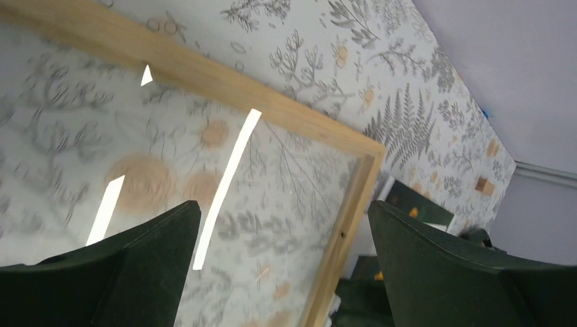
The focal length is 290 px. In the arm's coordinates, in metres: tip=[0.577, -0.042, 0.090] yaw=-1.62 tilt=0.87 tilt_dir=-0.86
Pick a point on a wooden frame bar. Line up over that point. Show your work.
Wooden frame bar: pixel (75, 22)
Going straight down, the gripper lands at: (216, 167)
Offset right in the image ~ -0.066 m
Offset up in the image ~ 0.087 m
Image right, in the arm's axes = (cos(yaw), sin(yaw)) = (cos(-1.62), sin(-1.62)) = (-0.049, -0.999)
Image up, in the arm's axes = (-sin(yaw), cos(yaw)) = (0.999, -0.049)
Move = offset right * image right + offset up * image up = -0.066 * (-0.049, -0.999) + 0.087 * (0.999, -0.049) = (0.090, 0.062) m
Target = tip + move = (0.577, -0.042) + (0.090, 0.062) = (0.667, 0.020) m
Distance to move = sqrt(0.090**2 + 0.062**2) = 0.109 m
Lined up already (within 0.02 m)? 0.109 >= 0.02, so no
